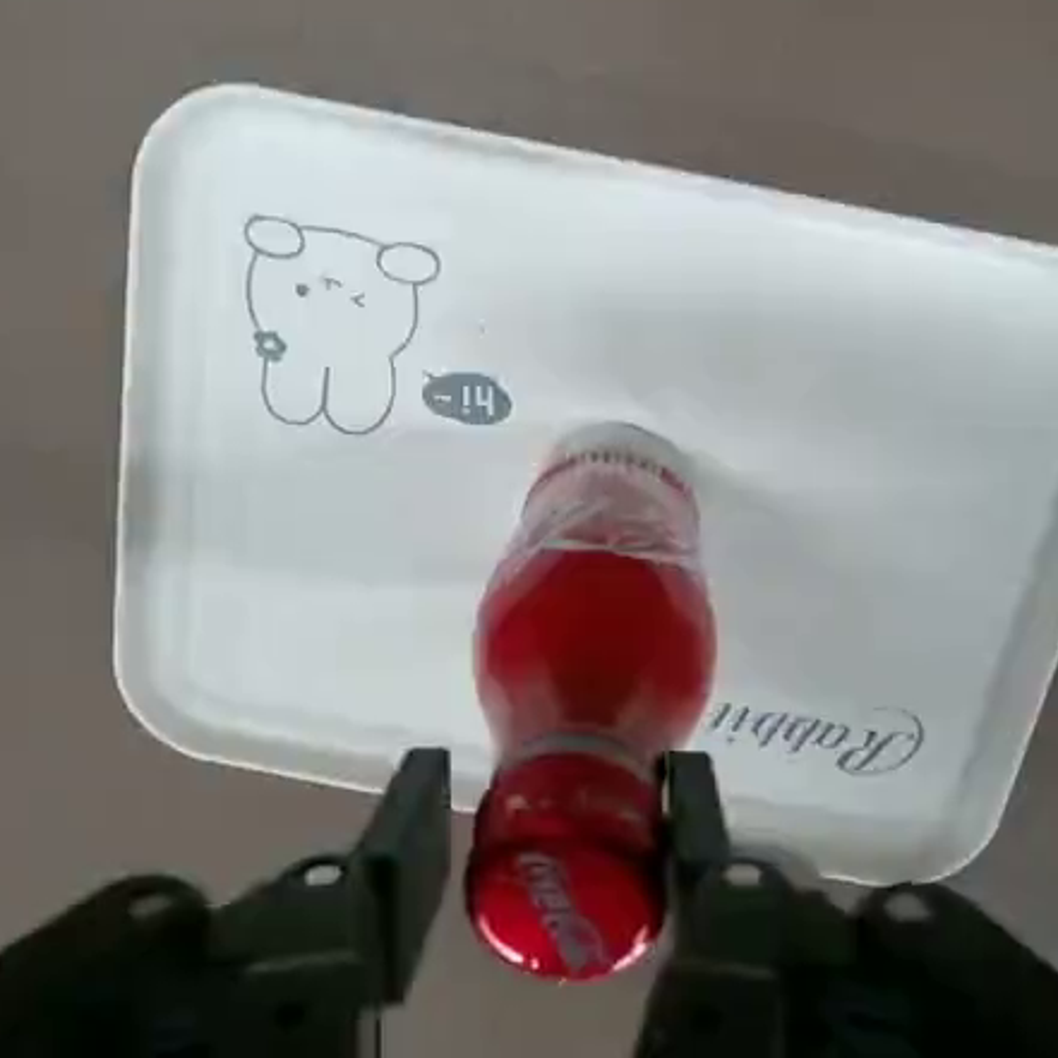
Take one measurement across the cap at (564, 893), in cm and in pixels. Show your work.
Physical span ≈ 2.9 cm
Opposite edges: (564, 754), (564, 977)
Span in the image = 977 - 754 = 223 px
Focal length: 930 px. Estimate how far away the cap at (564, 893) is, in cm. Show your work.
Distance = focal length * physical span / span in the image = 930 * 2.9 / 223 = 12.1 cm
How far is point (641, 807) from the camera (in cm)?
13.1
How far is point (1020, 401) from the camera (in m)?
0.287
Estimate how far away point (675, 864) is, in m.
0.115
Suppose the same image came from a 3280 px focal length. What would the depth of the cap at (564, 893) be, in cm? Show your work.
Distance = focal length * physical span / span in the image = 3280 * 2.9 / 223 = 42.7 cm
